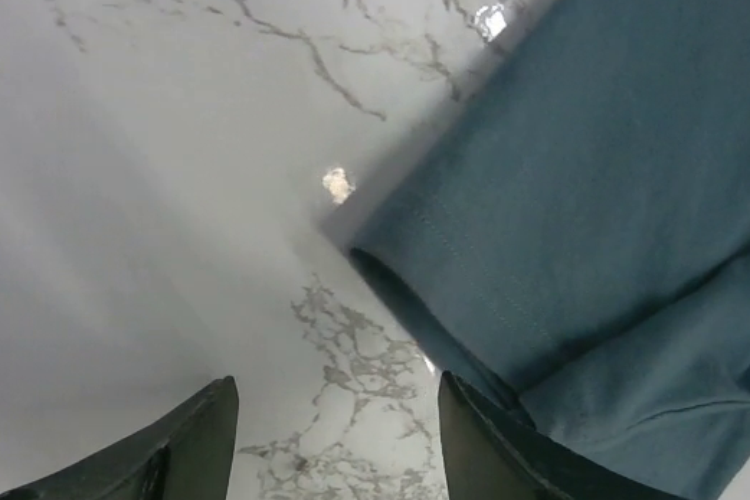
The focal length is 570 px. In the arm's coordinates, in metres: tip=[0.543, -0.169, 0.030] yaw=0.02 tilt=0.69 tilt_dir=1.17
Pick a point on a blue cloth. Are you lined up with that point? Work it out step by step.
Blue cloth: pixel (583, 254)
Where the gripper would land if lowered vertically: (318, 369)
Error right in the image ~ 0.092 m
Error up in the image ~ 0.028 m
Image right, in the arm's axes = (cos(yaw), sin(yaw)) = (cos(0.02), sin(0.02)) = (1.000, 0.020)
Image up, in the arm's axes = (-sin(yaw), cos(yaw)) = (-0.020, 1.000)
Move = error right * image right + error up * image up = 0.092 * (1.000, 0.020) + 0.028 * (-0.020, 1.000) = (0.091, 0.030) m
New position = tip + move = (0.543, -0.169) + (0.091, 0.030) = (0.634, -0.139) m
Length of the move = sqrt(0.091**2 + 0.030**2) = 0.096 m
Lined up (within 0.02 m)? 0.096 >= 0.02, so no
